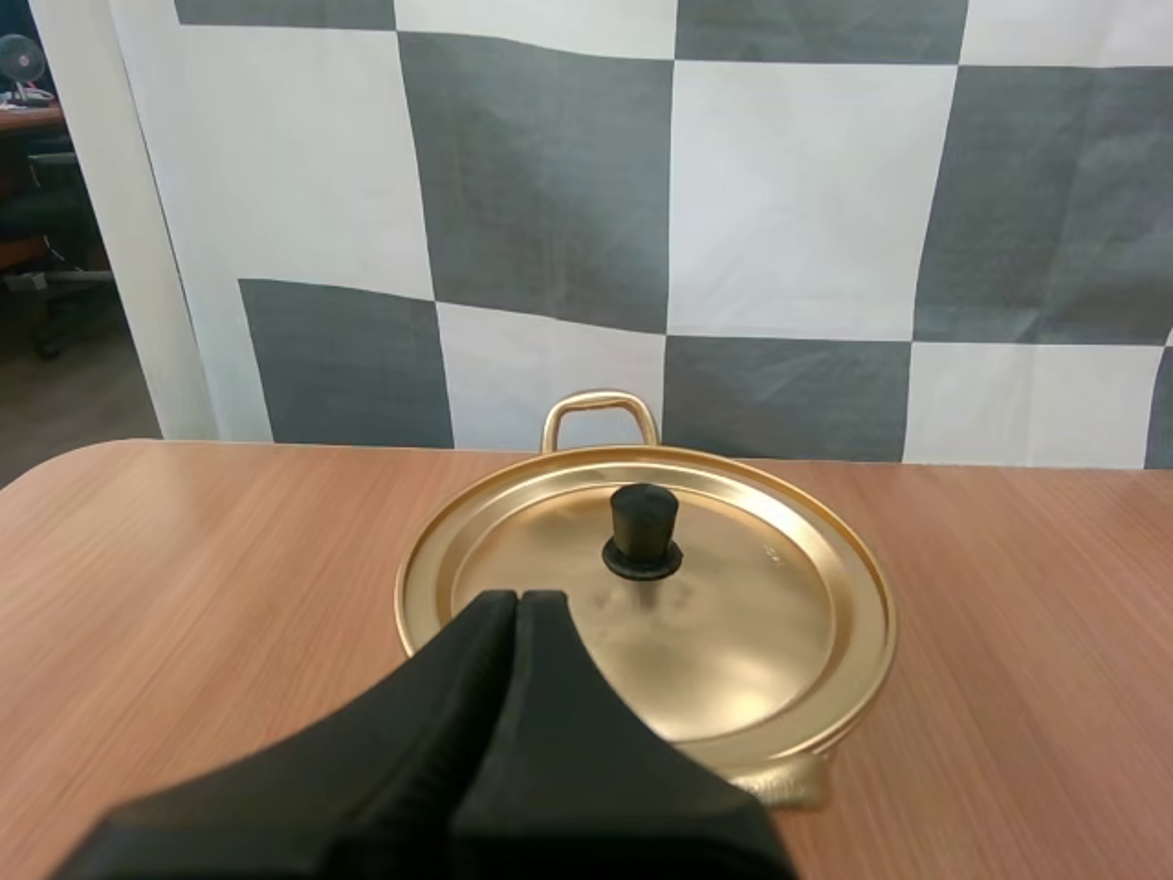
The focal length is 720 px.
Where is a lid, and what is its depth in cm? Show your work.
Pixel: (730, 609)
Opposite edges: (457, 498), (886, 668)
Size in the image = sqrt((886 - 457)**2 + (668 - 498)**2) = 461 px
True size ~ 16.6 cm
Depth = focal length * true size / size in the image = 720 * 16.6 / 461 = 25.9 cm
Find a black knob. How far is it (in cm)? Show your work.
Pixel: (642, 550)
Opposite edges: (642, 484), (642, 580)
Size in the image = 580 - 484 = 96 px
True size ~ 3.3 cm
Depth = focal length * true size / size in the image = 720 * 3.3 / 96 = 24.8 cm
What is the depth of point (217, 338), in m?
0.527
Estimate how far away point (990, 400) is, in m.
0.452
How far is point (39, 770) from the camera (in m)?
0.259
